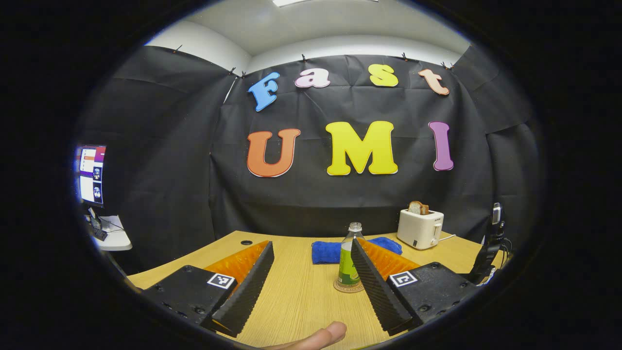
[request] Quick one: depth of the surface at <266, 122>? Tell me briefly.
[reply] It's roughly 81.5 centimeters from the lens.
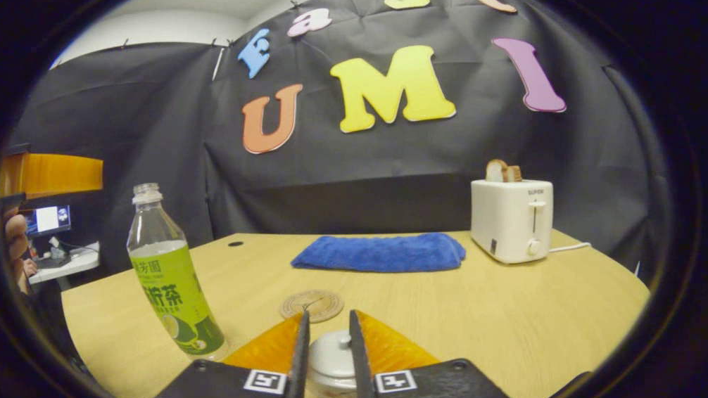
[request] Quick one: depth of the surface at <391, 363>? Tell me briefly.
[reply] It's roughly 7.3 centimeters from the lens.
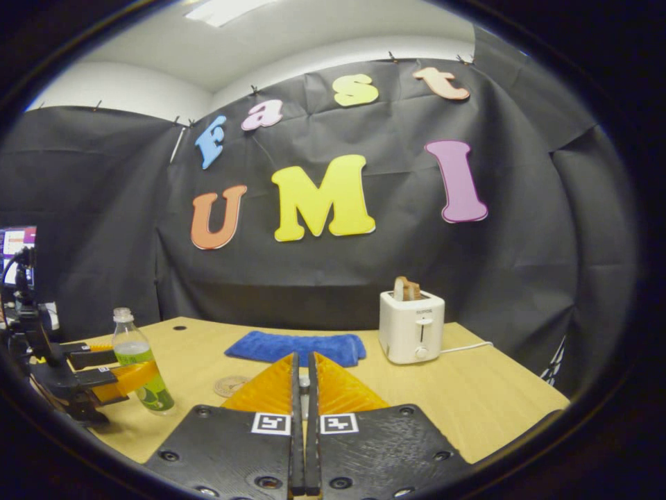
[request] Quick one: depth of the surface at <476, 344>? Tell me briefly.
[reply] It's roughly 43.4 centimeters from the lens.
